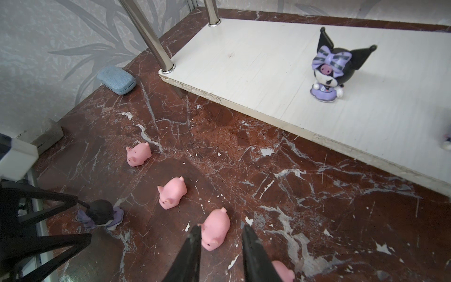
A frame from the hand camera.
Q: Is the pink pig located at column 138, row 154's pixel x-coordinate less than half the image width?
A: Yes.
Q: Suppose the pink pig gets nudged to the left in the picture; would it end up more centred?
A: No.
